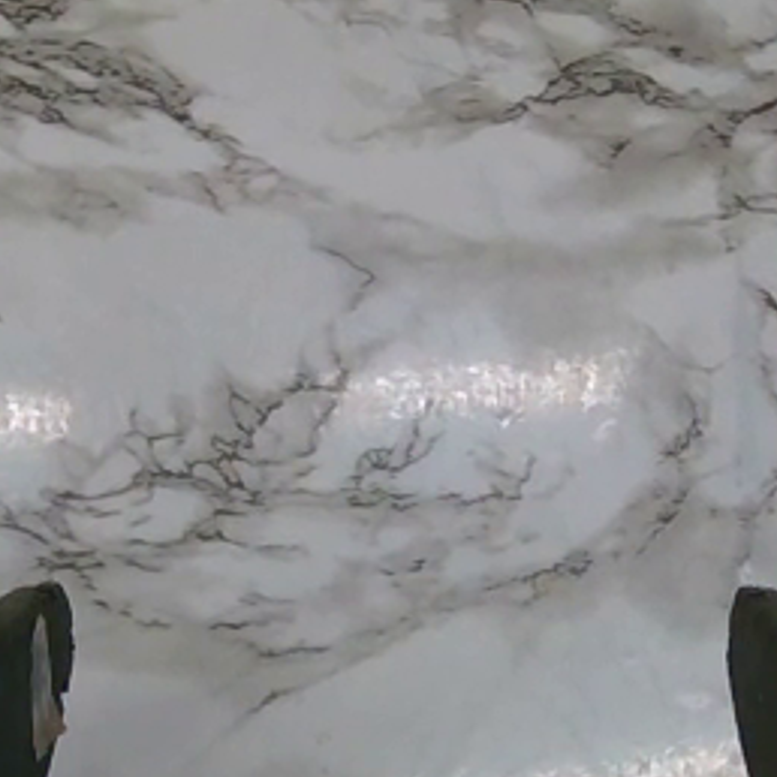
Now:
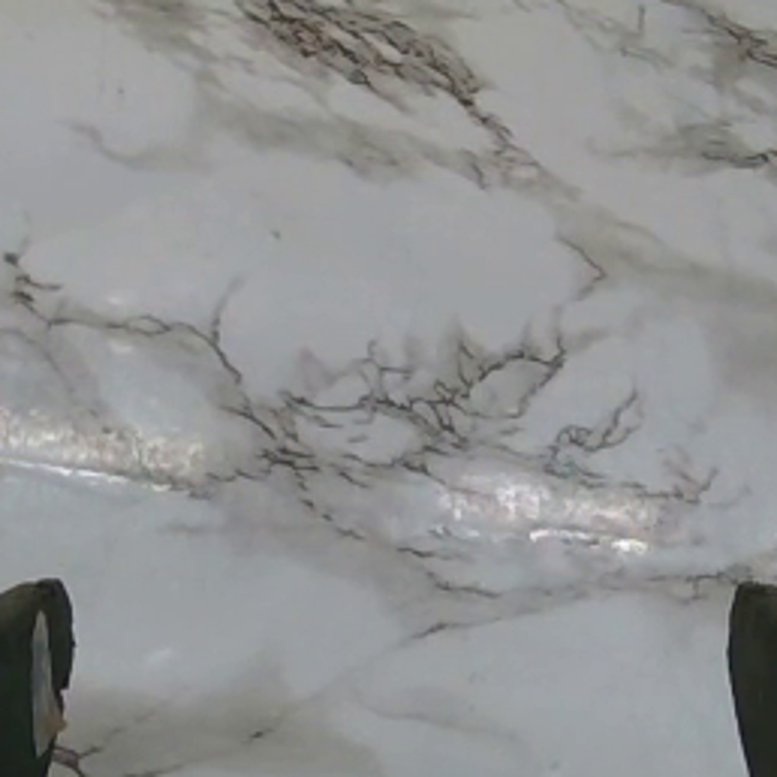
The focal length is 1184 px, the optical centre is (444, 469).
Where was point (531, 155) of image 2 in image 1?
[266, 160]
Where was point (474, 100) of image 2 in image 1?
[189, 113]
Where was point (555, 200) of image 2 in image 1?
[303, 205]
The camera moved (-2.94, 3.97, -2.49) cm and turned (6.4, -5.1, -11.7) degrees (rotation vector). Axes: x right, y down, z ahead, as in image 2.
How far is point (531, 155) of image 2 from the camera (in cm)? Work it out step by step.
In image 1: (266, 160)
Lens distortion: small
With the camera's turn undone = (266, 160) rotated by (-6.4, 5.1, 11.7) degrees = (426, 281)
Parallax in y = 281 - 155 = 126 px
Pixels from centre = 281 - 469 = -188 px
Depth = (focal length * move down - pixels from centre * move ahead) / parallax = (1184 * 3.97 - (-188) * (-2.49)) / 126 = (4700.48 - 468.12) / 126 = 4232.36 / 126 = 33.6 cm
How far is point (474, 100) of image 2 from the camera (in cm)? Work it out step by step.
In image 1: (189, 113)
Lens distortion: small
With the camera's turn undone = (189, 113) rotated by (-6.4, 5.1, 11.7) degrees = (363, 224)
Parallax in y = 224 - 100 = 124 px
Pixels from centre = 224 - 469 = -245 px
Depth = (focal length * move down - pixels from centre * move ahead) / parallax = (1184 * 3.97 - (-245) * (-2.49)) / 124 = (4700.48 - 610.05) / 124 = 4090.43 / 124 = 33.0 cm
